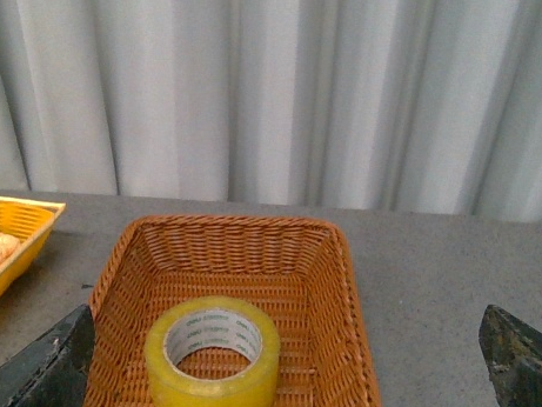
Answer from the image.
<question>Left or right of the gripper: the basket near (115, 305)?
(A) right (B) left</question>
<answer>(B)</answer>
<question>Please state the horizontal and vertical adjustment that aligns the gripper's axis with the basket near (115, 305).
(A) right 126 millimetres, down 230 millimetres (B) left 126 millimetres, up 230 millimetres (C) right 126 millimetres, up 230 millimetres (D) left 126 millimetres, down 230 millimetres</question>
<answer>(D)</answer>
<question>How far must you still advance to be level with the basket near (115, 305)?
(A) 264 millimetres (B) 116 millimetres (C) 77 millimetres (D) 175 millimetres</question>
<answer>(A)</answer>
